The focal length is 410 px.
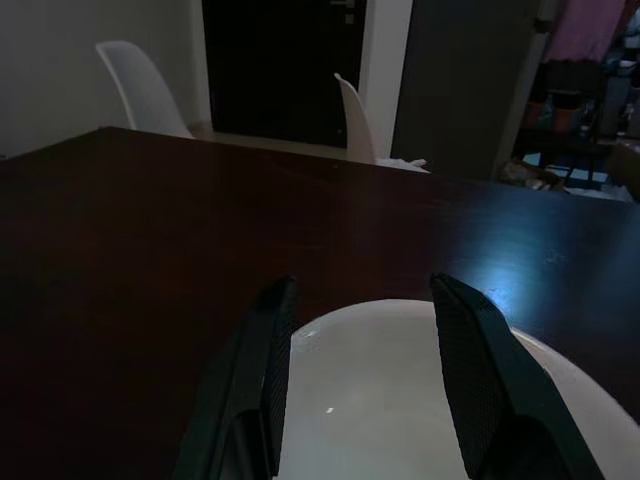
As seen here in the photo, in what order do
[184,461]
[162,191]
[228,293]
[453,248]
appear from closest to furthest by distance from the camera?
1. [184,461]
2. [228,293]
3. [453,248]
4. [162,191]

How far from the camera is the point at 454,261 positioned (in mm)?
329

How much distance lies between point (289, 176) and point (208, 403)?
42.1 centimetres

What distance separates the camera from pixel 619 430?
0.150 metres

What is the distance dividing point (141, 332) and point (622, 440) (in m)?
0.230

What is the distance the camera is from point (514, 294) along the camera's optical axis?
29.4 cm

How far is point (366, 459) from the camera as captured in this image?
0.164 meters

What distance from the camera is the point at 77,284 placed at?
0.276 m

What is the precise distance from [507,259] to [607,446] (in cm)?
20.1

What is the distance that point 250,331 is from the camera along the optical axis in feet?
0.262

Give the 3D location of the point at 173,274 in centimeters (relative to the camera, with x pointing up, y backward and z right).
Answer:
(-2.6, -29.1, -10.4)

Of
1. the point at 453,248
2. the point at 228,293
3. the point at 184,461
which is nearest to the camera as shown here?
the point at 184,461

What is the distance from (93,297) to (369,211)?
0.248 metres

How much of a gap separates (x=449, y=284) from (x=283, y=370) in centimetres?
4.4

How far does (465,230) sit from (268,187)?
0.206 m

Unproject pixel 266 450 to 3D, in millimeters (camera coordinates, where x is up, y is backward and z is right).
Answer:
(-35, -68, -9)

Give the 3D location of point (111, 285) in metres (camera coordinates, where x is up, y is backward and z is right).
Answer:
(-0.032, -0.276, -0.140)

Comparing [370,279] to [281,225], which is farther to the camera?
[281,225]

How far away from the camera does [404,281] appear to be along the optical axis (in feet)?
0.984

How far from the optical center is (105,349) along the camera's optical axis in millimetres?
225

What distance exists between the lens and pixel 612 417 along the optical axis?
153mm

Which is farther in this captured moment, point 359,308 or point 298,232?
point 298,232

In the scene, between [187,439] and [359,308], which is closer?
[187,439]
